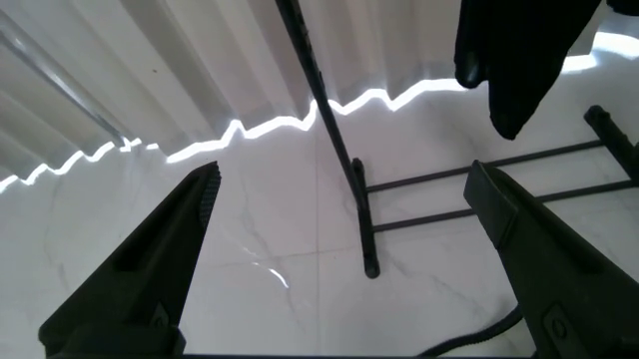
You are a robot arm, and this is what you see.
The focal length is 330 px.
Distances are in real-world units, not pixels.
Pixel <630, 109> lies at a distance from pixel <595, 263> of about 109.3 cm.
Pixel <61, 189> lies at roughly 136.3 cm from the camera.
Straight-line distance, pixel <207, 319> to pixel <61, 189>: 97.4 cm.
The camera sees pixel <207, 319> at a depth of 90.5 cm.
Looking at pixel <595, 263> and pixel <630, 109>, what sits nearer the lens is pixel <595, 263>.
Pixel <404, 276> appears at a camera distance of 82.1 cm.
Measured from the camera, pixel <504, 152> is 92.7 cm away.
